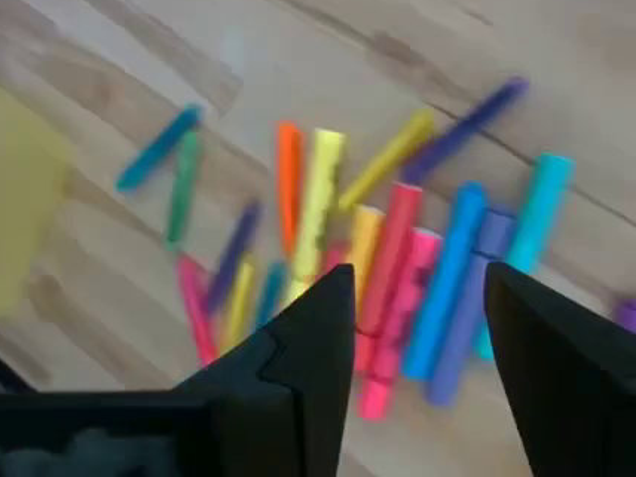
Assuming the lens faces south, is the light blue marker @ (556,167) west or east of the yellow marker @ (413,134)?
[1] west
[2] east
1
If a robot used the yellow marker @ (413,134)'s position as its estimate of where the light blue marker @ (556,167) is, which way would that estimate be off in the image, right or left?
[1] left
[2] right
1
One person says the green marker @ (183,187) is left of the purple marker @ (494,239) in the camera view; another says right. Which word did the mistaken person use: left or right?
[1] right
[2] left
1
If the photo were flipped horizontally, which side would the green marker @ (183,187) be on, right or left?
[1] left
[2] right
2
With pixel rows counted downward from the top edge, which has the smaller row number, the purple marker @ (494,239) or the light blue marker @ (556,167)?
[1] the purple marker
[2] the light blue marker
2
